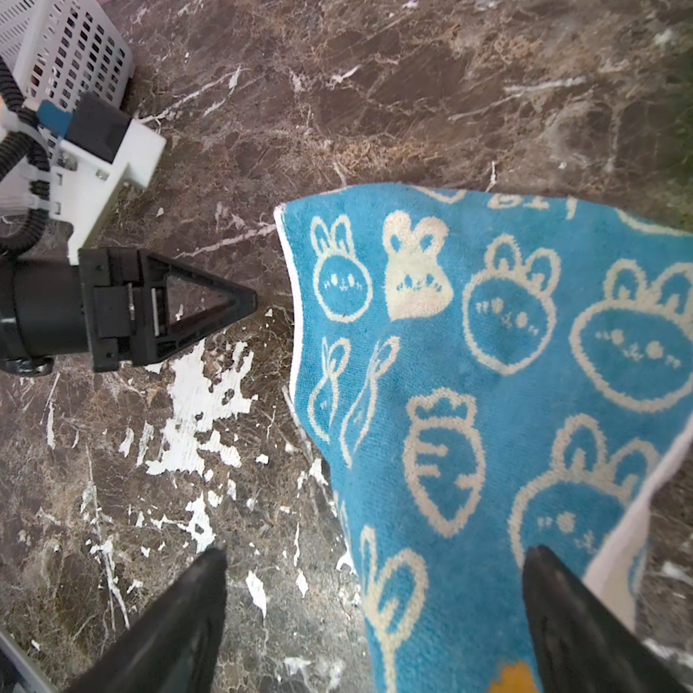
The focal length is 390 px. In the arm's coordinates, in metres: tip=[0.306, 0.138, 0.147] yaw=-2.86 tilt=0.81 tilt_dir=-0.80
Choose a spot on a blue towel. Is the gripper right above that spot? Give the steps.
Blue towel: at (523, 340)
Going straight down, the gripper lands at: (479, 498)
Gap right in the picture ≈ 0.031 m
Gap up in the picture ≈ 0.075 m
Picture right, in the arm's axes = (cos(yaw), sin(yaw)) = (cos(-2.86), sin(-2.86)) = (-0.961, -0.278)
Picture up, in the arm's axes = (-sin(yaw), cos(yaw)) = (0.278, -0.961)
Move = gap right × picture right + gap up × picture up = 0.031 × (-0.961, -0.278) + 0.075 × (0.278, -0.961) = (-0.009, -0.081) m
Target = tip + move = (0.306, 0.138) + (-0.009, -0.081) = (0.297, 0.057) m
Distance to move = √((-0.009)² + (-0.081)²) = 0.081 m
Lined up (within 0.02 m)? 0.081 ≥ 0.02, so no
